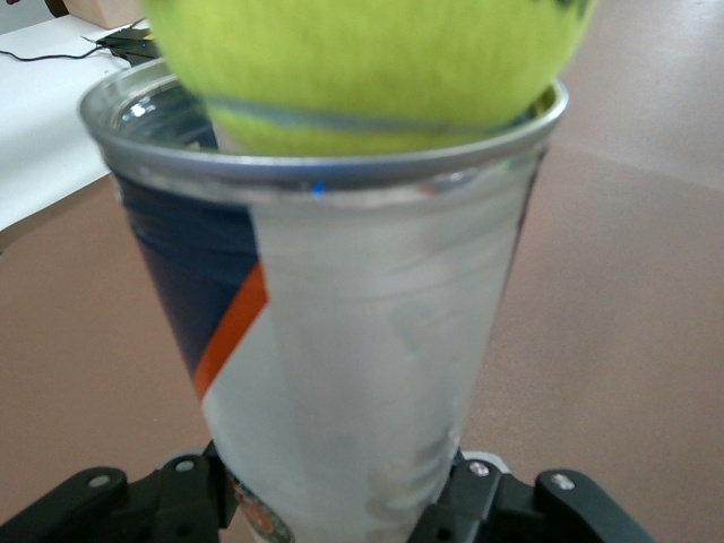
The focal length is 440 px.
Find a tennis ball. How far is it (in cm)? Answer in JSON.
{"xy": [295, 76], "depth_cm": 7.0}
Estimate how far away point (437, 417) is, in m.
0.09
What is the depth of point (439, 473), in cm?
10.0
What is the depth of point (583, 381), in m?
0.25
